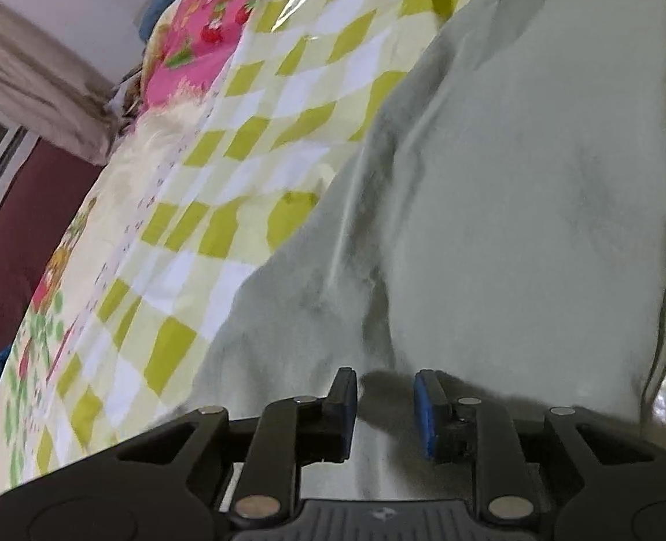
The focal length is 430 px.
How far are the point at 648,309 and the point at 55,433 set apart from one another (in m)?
0.555

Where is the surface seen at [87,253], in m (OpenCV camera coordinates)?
(-0.428, -0.031, 0.661)

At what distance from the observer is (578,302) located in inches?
5.15

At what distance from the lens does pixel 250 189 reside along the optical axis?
0.342 metres

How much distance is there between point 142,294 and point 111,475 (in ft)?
1.201

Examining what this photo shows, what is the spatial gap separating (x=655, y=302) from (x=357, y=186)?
142 mm

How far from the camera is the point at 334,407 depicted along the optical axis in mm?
111

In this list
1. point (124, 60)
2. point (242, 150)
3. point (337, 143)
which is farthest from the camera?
point (124, 60)

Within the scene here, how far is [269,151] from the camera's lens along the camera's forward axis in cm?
37.5

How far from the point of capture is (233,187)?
379mm

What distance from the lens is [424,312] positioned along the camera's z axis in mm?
165

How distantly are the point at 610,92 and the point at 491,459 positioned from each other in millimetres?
167

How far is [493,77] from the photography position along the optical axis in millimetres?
198

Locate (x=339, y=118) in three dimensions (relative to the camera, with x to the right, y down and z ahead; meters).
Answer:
(0.003, -0.117, 0.319)

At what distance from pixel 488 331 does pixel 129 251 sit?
1.601 ft

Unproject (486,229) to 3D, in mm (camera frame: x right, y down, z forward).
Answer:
(62, -17, 166)

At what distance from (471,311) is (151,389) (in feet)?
0.809

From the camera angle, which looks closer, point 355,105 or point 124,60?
point 355,105

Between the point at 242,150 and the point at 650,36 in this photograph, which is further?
the point at 242,150

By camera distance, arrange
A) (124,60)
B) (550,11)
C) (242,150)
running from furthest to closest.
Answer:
(124,60) → (242,150) → (550,11)

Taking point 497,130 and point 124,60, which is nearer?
point 497,130

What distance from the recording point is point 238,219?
309 millimetres

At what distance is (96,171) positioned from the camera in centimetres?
179.6
